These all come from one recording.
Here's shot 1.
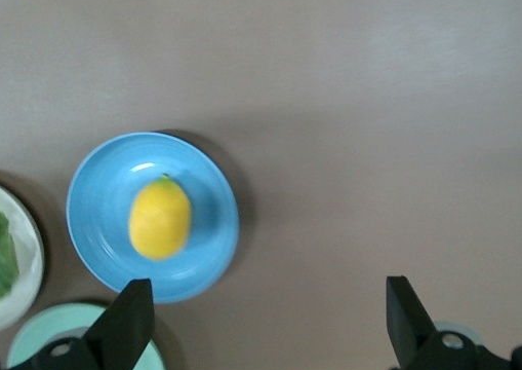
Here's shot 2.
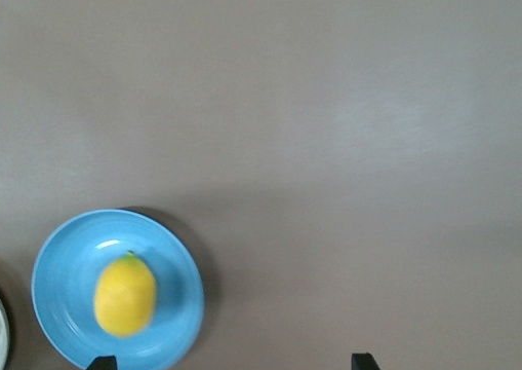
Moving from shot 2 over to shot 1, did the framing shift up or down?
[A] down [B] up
A
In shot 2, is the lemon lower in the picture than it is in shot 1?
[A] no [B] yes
B
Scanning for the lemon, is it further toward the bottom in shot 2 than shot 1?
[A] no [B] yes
B
